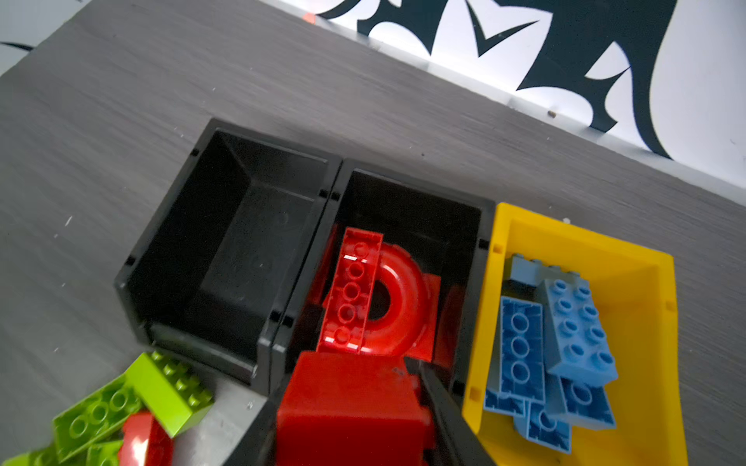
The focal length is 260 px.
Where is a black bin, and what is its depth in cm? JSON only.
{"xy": [208, 275], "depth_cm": 25.9}
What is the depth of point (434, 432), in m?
0.072
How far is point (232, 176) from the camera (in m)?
0.260
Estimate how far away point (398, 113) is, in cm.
32.4
